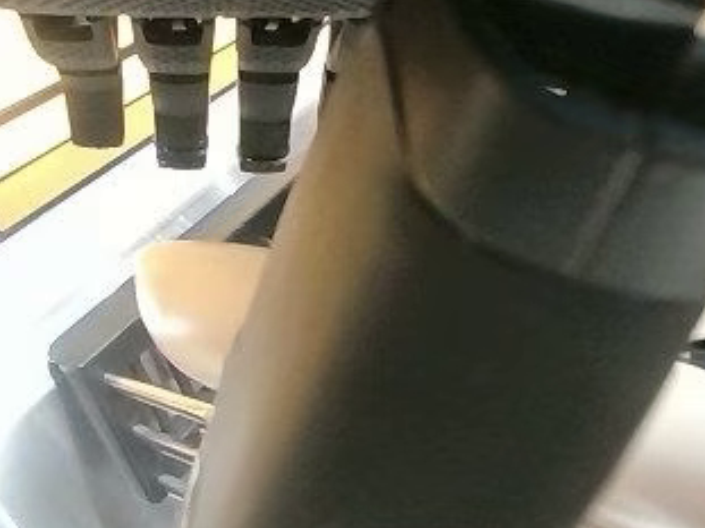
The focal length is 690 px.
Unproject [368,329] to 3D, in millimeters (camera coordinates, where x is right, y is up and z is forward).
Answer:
(1, -6, 67)

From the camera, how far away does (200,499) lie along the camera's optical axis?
88mm

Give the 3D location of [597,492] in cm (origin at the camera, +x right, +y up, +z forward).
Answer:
(2.4, -2.3, 7.7)

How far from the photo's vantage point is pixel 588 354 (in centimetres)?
6.6

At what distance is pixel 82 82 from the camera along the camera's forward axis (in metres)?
0.13

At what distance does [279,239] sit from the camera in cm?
7.3

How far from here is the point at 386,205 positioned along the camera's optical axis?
0.202 ft

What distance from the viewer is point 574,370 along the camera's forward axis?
66 mm

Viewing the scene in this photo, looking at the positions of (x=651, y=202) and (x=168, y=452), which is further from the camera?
(x=168, y=452)

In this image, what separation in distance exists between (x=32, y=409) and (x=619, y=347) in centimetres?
31.9

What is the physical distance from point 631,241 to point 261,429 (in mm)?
43

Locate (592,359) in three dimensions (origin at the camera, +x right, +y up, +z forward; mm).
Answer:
(21, -8, 66)

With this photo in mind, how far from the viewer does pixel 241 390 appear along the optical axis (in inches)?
3.23

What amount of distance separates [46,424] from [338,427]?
11.90 inches

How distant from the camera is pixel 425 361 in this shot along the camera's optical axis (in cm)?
6.6

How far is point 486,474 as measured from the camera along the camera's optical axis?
7.2 centimetres

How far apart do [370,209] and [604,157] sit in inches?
0.75

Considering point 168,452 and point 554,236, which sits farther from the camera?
point 168,452

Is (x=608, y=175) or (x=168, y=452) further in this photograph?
(x=168, y=452)

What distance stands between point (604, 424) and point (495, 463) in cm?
1.1
